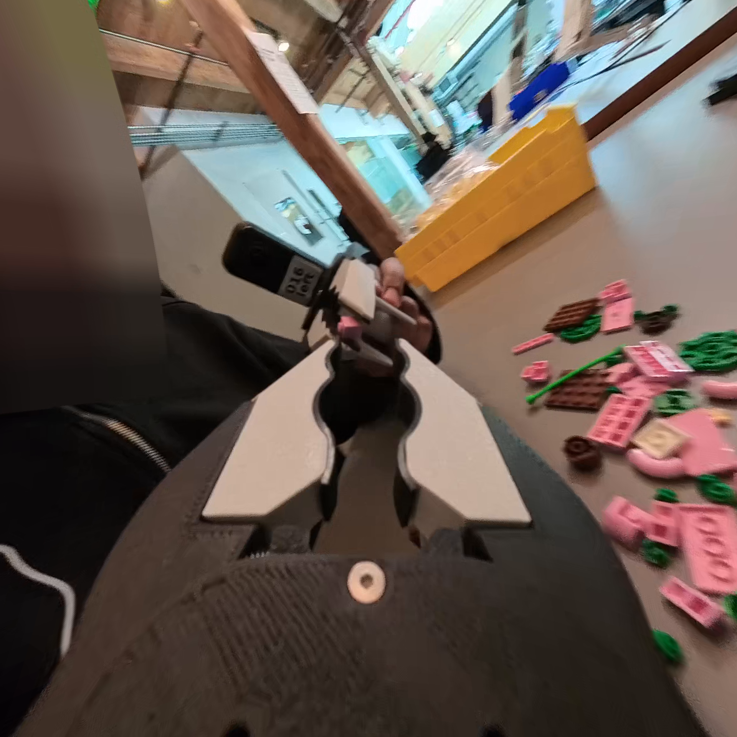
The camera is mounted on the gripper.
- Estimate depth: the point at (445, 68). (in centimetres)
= 496.3
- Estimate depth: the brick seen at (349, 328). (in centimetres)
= 15.5
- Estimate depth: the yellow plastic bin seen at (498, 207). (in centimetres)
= 44.7
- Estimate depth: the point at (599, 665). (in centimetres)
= 4.2
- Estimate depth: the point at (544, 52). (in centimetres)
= 419.6
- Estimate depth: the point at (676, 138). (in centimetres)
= 35.8
